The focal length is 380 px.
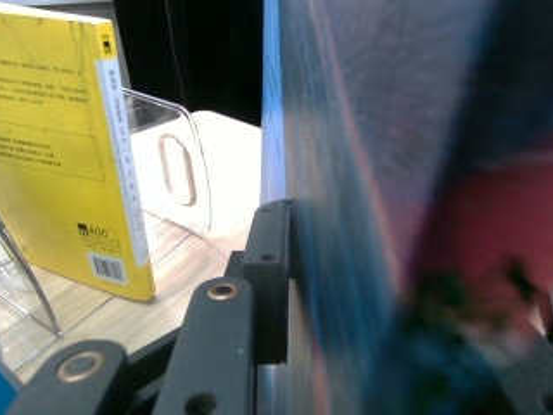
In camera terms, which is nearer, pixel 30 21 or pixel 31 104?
pixel 30 21

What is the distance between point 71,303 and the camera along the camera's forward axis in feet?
1.086

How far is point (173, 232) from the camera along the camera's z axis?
41.9 centimetres

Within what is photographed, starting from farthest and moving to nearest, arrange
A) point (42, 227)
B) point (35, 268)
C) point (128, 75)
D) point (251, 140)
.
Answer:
point (128, 75) > point (251, 140) > point (35, 268) > point (42, 227)

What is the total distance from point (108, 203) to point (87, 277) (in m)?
0.096

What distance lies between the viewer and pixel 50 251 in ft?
1.112

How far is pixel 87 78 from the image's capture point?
0.233m

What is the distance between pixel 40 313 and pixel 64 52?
8.54 inches

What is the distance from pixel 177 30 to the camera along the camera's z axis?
142.4 centimetres

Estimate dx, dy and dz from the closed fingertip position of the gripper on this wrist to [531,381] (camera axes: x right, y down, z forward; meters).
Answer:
(0.020, 0.018, -0.062)

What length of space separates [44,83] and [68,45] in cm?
3.7

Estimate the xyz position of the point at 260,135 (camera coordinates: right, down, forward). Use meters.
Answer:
(-0.027, -0.122, 0.637)

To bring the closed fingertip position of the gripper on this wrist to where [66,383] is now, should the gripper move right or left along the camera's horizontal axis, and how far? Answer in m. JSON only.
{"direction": "left", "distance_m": 0.046}

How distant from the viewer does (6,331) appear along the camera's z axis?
30.5cm

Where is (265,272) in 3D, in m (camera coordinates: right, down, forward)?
(-0.002, 0.014, 0.083)

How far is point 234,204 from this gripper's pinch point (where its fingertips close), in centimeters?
36.3

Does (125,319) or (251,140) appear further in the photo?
(251,140)

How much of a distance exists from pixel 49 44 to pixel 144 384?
0.773 feet

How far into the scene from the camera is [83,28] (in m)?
0.216

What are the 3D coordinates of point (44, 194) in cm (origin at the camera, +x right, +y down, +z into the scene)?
(-18.3, -1.0, 30.1)

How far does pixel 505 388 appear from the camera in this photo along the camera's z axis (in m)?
0.049

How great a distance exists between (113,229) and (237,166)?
0.272m

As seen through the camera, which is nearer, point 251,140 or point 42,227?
point 42,227

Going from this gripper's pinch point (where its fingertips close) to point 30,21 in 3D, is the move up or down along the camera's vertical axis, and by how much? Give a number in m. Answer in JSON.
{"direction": "up", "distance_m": 0.116}

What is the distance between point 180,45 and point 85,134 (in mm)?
1350

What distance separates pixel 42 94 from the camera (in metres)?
0.249

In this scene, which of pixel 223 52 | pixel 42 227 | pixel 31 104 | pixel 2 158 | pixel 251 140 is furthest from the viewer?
pixel 223 52
